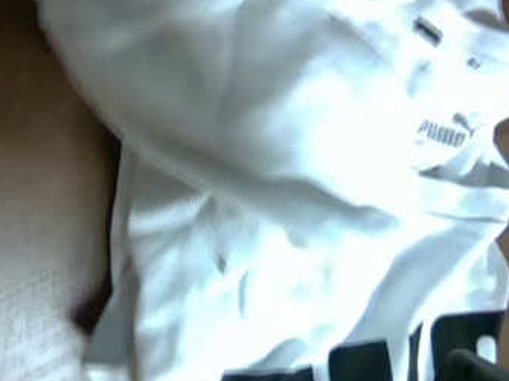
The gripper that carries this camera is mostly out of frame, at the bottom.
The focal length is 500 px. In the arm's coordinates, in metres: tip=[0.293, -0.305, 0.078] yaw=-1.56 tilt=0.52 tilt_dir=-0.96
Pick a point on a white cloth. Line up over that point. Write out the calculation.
White cloth: pixel (299, 66)
Where the gripper would land: (96, 260)
Error right in the image ≈ 0.052 m
Error up in the image ≈ 0.064 m
Image right, in the arm's axes = (cos(yaw), sin(yaw)) = (cos(-1.56), sin(-1.56)) = (0.011, -1.000)
Image up, in the arm's axes = (-sin(yaw), cos(yaw)) = (1.000, 0.011)
Move = error right × image right + error up × image up = 0.052 × (0.011, -1.000) + 0.064 × (1.000, 0.011) = (0.065, -0.051) m
New position = tip + move = (0.293, -0.305) + (0.065, -0.051) = (0.358, -0.356) m
Length of the move = √(0.065² + (-0.051)²) = 0.083 m
Lined up before moving (within 0.02 m)? 0.083 ≥ 0.02, so no
